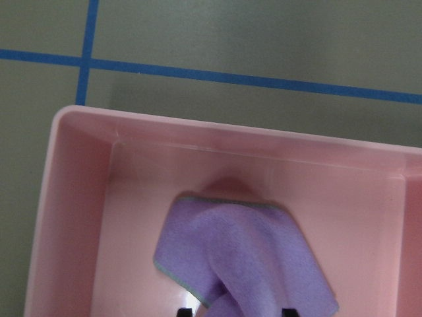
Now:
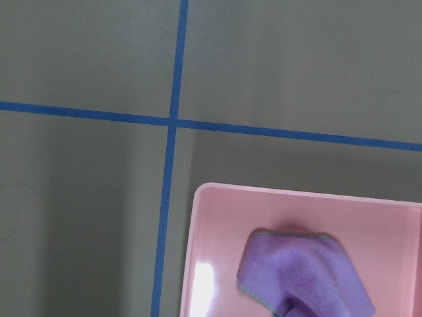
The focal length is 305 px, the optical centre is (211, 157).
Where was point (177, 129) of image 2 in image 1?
[91, 70]
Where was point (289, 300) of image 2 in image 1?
[219, 285]
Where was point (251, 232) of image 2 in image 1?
[175, 197]
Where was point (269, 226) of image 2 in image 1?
[199, 190]
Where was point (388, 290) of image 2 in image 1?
[359, 283]
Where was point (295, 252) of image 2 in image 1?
[217, 217]
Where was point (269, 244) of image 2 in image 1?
[191, 209]
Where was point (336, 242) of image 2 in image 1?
[286, 213]
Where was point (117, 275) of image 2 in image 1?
[9, 242]
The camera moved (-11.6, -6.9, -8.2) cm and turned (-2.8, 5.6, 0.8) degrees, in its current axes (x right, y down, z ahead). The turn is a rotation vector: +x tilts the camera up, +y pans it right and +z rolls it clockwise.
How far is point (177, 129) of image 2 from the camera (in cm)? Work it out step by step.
Same point in image 1: (91, 70)
Lens distortion: small
Corrected for the turn = (91, 70) rotated by (2.8, -5.6, -0.8) degrees = (51, 51)
Parallax in x = 51 - 177 = -126 px
Pixels from centre = 51 - 211 = -160 px
Depth = (focal length * move right - pixels from centre * move ahead) / parallax = (305 * (-11.6) - (-160) * (-8.2)) / (-126) = (-3538 - 1312) / (-126) = -4850 / (-126) = 38.5 cm
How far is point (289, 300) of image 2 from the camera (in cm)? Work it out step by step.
Same point in image 1: (219, 285)
Lens distortion: small
Corrected for the turn = (219, 285) rotated by (2.8, -5.6, -0.8) degrees = (191, 268)
Parallax in x = 191 - 289 = -98 px
Pixels from centre = 191 - 211 = -20 px
Depth = (focal length * move right - pixels from centre * move ahead) / parallax = (305 * (-11.6) - (-20) * (-8.2)) / (-98) = (-3538 - 164) / (-98) = -3702 / (-98) = 37.8 cm
